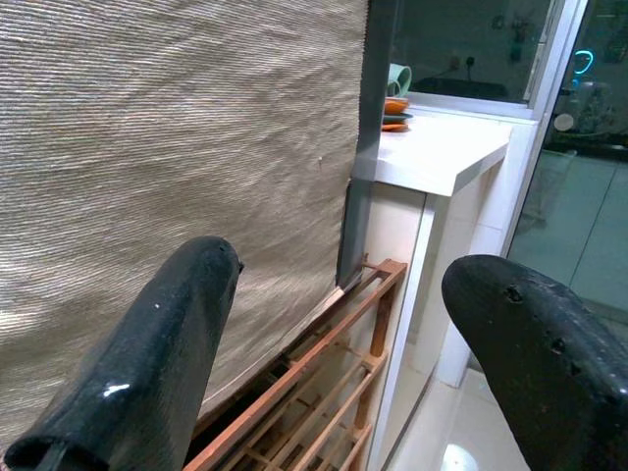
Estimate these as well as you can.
Query: Camera-wise, the spot at (109, 66) or the spot at (217, 393), which is closer?
Result: The spot at (109, 66).
Query: Find which of the spot at (20, 259) and the spot at (186, 180) lies farther from the camera.
Result: The spot at (186, 180).
Query: Straight-line distance, the spot at (130, 193) to the spot at (186, 180)?
Result: 0.034 m.
Query: What's the camera's distance to the spot at (130, 193)?
Result: 0.195 m.
Query: Distance of the spot at (20, 259) relative to the spot at (217, 393)?
Result: 0.174 m.
Query: What's the distance from my viewpoint to the spot at (339, 303)?
Result: 0.492 m.
